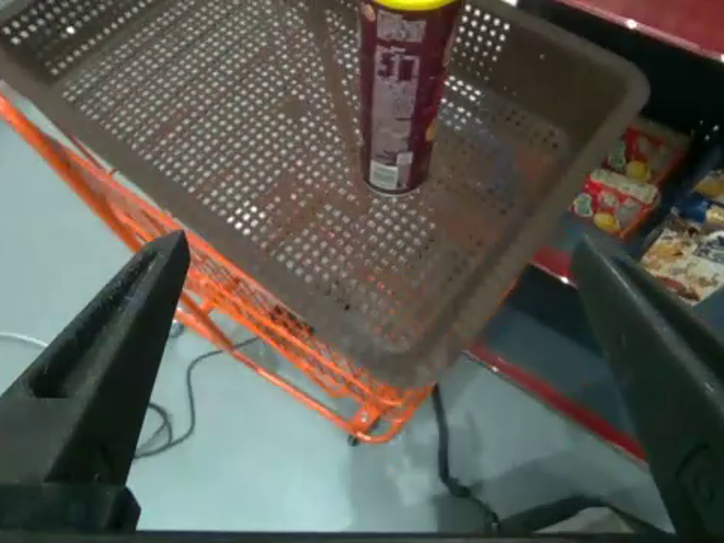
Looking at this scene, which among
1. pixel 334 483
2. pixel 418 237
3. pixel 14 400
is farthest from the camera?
pixel 334 483

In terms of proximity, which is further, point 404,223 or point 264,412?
point 264,412

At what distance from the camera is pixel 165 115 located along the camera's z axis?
1.628 ft

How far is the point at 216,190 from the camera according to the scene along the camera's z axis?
1.539 feet

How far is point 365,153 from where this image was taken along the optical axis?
444 mm

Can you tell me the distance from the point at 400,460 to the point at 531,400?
304mm

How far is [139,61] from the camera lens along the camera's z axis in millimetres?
515

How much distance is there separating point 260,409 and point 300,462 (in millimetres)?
136

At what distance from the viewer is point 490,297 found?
0.348 metres

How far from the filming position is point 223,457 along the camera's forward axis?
3.312 ft

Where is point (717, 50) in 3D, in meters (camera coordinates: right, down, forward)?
(0.298, -0.186, 0.436)

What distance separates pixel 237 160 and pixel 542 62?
30.3 centimetres

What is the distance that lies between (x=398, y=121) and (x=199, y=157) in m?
0.207

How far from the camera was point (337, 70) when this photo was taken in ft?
1.697

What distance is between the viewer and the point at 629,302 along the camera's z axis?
10.3 centimetres

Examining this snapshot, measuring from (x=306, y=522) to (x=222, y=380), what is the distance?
0.333m

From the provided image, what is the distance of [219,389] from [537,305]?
2.344ft

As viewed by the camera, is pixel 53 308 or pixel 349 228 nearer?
pixel 349 228

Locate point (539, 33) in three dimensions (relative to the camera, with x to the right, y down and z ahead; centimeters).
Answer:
(16.2, -21.8, 46.9)

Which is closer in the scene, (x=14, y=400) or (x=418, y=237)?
(x=14, y=400)

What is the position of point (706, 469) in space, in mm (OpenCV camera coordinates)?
(54, 31, 81)

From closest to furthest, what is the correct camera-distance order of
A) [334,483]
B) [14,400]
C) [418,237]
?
[14,400] < [418,237] < [334,483]

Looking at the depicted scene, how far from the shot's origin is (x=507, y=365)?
1.072m
